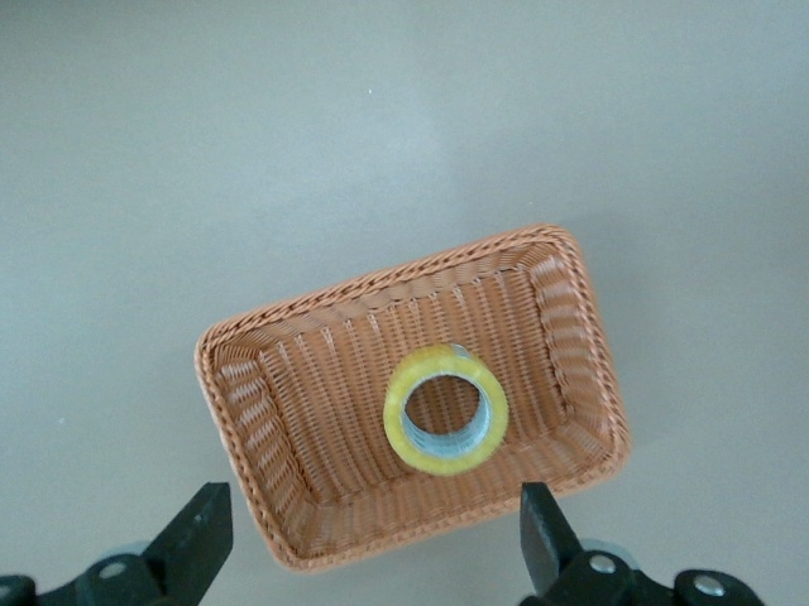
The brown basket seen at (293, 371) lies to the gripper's left.
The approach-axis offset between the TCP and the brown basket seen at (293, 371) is 309 mm.
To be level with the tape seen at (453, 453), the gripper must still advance 274 mm.
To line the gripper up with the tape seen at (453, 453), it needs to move 50 mm right.
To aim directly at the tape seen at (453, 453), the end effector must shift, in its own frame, down.
